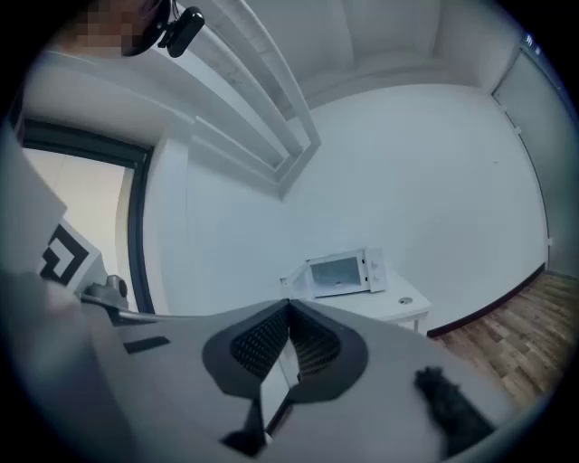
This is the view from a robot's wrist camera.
(1) depth of the spot at column 201, row 184
(Unit: centimetres) Answer in a sentence.
Solution: From where the picture was taken, the spot at column 201, row 184 is about 55.3 centimetres away.
(2) which is nearer, the spot at column 291, row 281 or the spot at column 214, row 211
Answer in a sentence.
Solution: For the spot at column 291, row 281 versus the spot at column 214, row 211, closer to the camera is the spot at column 291, row 281.
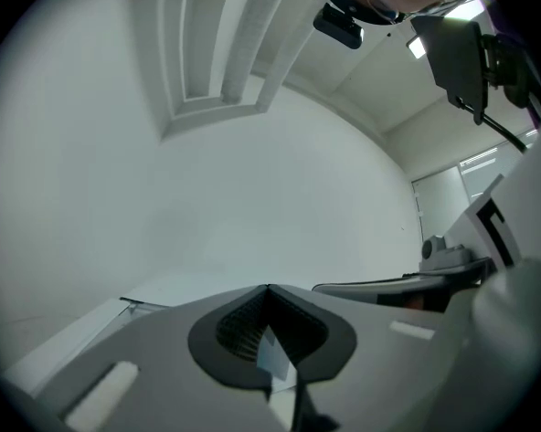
(3) depth of the spot at column 329, row 154
(Unit: centimetres) Answer in a sentence.
Solution: From where the picture was taken, the spot at column 329, row 154 is about 95.0 centimetres away.
(4) which is nearer, the spot at column 270, row 273 or the spot at column 288, row 110
Answer in a sentence.
Solution: For the spot at column 270, row 273 versus the spot at column 288, row 110, closer to the camera is the spot at column 270, row 273.
